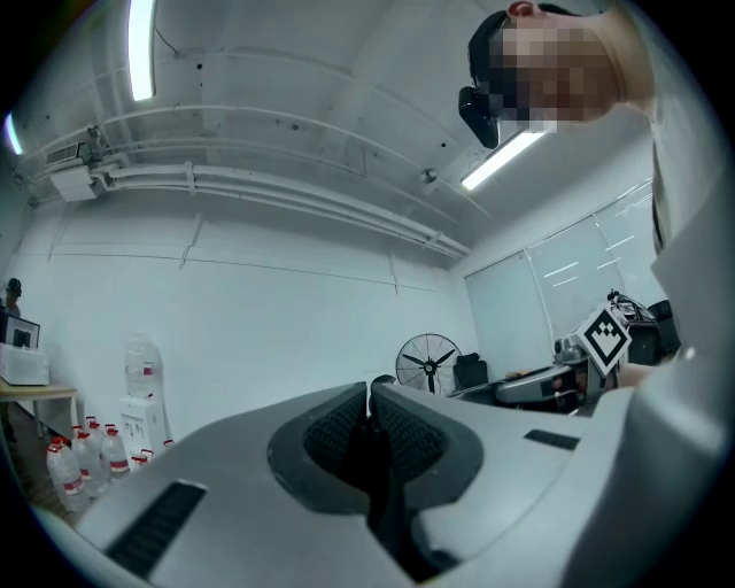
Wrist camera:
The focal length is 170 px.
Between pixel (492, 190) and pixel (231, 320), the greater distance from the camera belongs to pixel (492, 190).
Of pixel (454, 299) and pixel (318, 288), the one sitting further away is pixel (454, 299).
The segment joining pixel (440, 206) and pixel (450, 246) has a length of 3.1 feet.
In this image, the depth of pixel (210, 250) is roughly 4.8 feet.
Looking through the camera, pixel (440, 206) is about 9.9 feet away.
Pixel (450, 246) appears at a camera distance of 9.0 feet.
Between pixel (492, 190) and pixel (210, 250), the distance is 14.3 feet.
